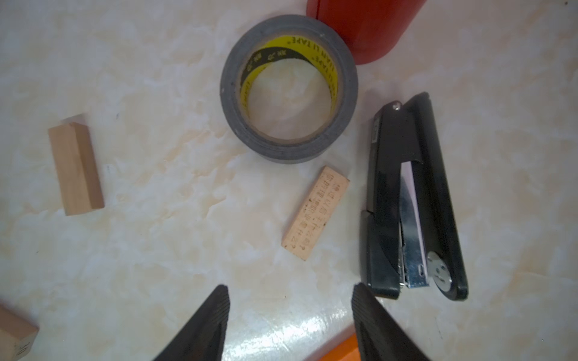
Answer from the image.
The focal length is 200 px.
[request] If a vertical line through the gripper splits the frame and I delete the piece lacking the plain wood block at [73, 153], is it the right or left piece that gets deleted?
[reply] right
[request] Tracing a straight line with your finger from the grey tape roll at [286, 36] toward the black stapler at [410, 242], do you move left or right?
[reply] right
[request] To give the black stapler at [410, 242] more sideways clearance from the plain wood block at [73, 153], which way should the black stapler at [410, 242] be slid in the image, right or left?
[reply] right
